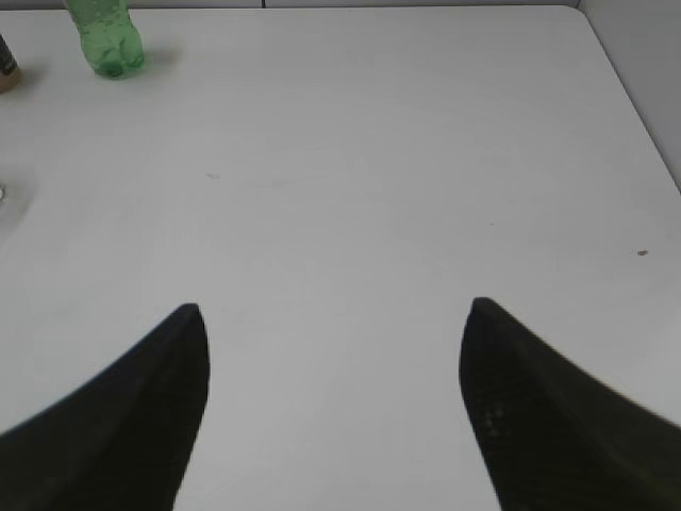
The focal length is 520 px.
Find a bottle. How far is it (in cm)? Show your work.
Location: (110, 37)
Endpoints: (80, 42), (132, 23)
Apparent size = √((132 − 80)² + (42 − 23)²) = 55 px
True size ≈ 5.4 cm
Distance = focal length × true size ÷ apparent size = 520 × 5.4 ÷ 55 = 51.1 cm
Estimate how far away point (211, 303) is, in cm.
38.9
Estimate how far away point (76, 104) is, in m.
0.529
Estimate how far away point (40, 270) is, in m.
0.409
